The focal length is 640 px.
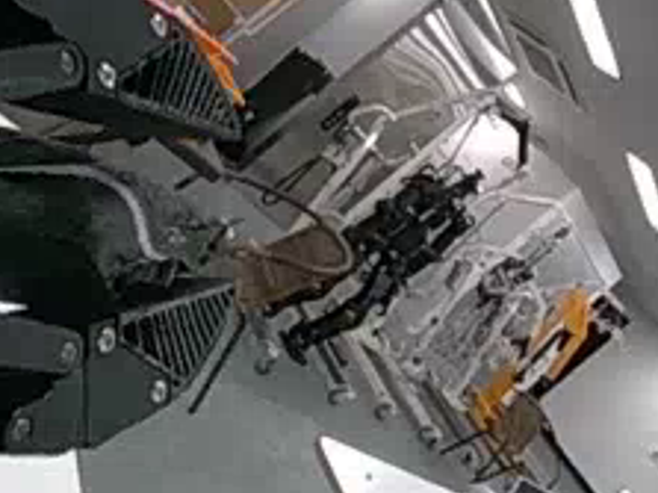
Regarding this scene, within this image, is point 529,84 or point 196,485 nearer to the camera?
point 196,485

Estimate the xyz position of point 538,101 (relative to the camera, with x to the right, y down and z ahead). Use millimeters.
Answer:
(2179, -1509, 6355)

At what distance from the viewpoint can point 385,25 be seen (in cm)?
540.4

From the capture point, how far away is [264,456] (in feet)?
8.336

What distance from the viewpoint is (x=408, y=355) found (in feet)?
16.928

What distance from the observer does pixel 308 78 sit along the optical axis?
550.5cm

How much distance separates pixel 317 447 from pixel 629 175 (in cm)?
522.4

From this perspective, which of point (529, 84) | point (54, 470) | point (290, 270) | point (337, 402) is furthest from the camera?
point (529, 84)

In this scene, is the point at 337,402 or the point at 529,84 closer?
the point at 337,402

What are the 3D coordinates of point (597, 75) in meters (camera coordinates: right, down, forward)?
(2.026, -1.297, 4.523)

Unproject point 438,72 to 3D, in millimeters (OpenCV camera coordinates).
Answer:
(1010, -1612, 5765)

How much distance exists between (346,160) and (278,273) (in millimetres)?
1792

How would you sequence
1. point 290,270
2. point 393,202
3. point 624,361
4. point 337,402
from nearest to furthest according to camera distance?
point 290,270 → point 393,202 → point 337,402 → point 624,361

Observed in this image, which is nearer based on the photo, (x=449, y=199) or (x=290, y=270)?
(x=290, y=270)

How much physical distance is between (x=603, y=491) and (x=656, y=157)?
4.631m

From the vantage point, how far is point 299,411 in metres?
3.080

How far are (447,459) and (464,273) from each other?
1494 millimetres

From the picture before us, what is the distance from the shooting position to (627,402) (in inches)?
298.10

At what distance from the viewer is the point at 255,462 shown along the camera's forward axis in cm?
245.8

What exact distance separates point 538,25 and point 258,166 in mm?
2520

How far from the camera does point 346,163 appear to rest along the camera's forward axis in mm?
3740

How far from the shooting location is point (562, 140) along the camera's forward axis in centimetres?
650.3

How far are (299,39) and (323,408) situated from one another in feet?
12.106
